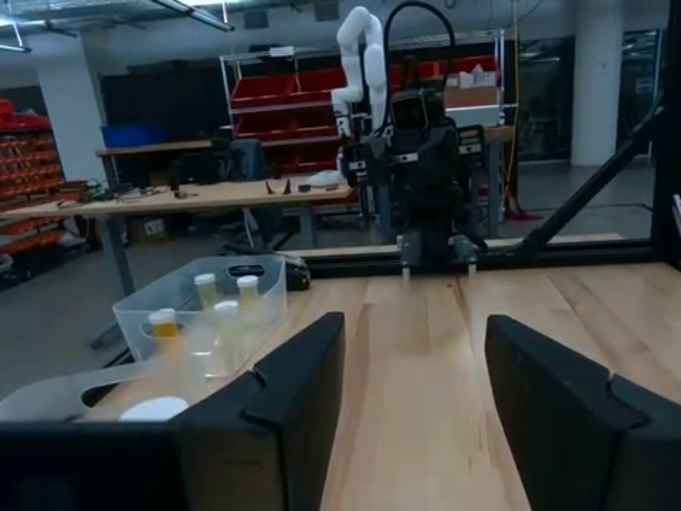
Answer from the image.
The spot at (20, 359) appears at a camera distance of 2.7 metres.
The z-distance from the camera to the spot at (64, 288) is 3.9 metres.
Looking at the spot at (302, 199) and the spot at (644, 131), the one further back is the spot at (302, 199).
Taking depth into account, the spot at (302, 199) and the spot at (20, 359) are 1.9 metres apart.
